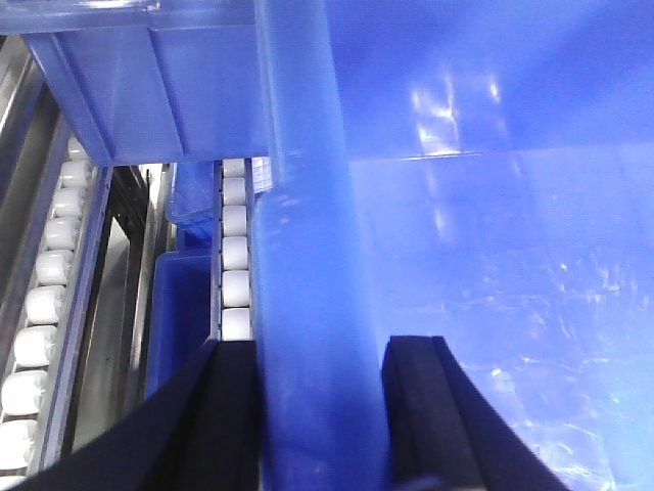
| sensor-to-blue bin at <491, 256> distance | 29.9 cm. |
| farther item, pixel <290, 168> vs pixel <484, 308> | Pixel <484, 308>. |
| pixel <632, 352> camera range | 27.9 cm. |
